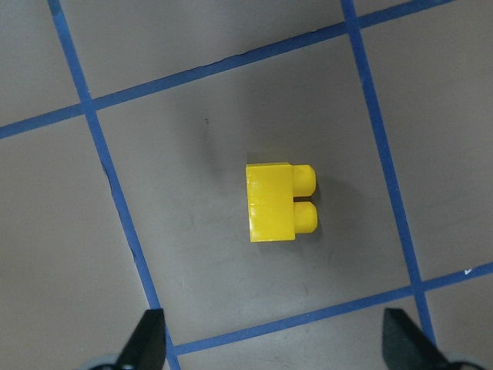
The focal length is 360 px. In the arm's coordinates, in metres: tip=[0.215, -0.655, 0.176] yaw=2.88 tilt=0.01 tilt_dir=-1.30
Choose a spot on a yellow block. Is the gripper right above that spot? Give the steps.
Yellow block: at (278, 217)
Going straight down, the gripper lands at: (266, 238)
Error right in the image ≈ 0.011 m
Error up in the image ≈ 0.018 m
Image right, in the arm's axes = (cos(yaw), sin(yaw)) = (cos(2.88), sin(2.88)) = (-0.966, 0.259)
Image up, in the arm's axes = (-sin(yaw), cos(yaw)) = (-0.259, -0.966)
Move = error right · image right + error up · image up = 0.011 · (-0.966, 0.259) + 0.018 · (-0.259, -0.966) = (-0.015, -0.015) m
New position = tip + move = (0.215, -0.655) + (-0.015, -0.015) = (0.200, -0.670) m
Distance to move = √((-0.015)² + (-0.015)²) = 0.021 m
Lined up (within 0.02 m)? 0.021 ≥ 0.02, so no
